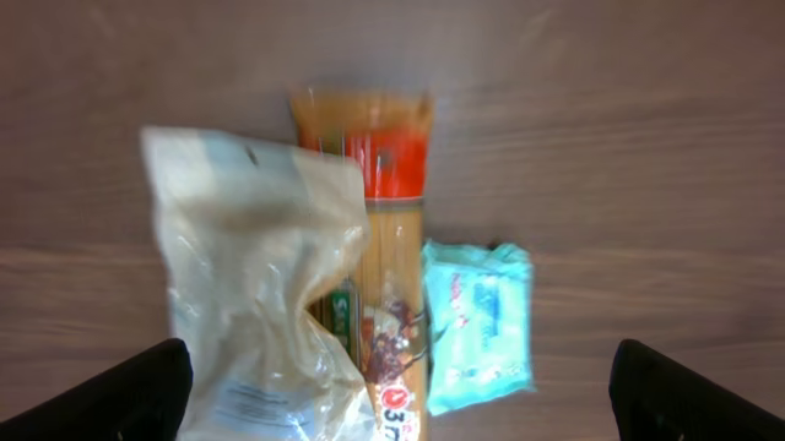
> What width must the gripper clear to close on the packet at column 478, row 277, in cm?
about 7.2 cm
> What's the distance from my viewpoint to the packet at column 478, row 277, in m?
about 0.286 m
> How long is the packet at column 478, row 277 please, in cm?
about 11.7 cm
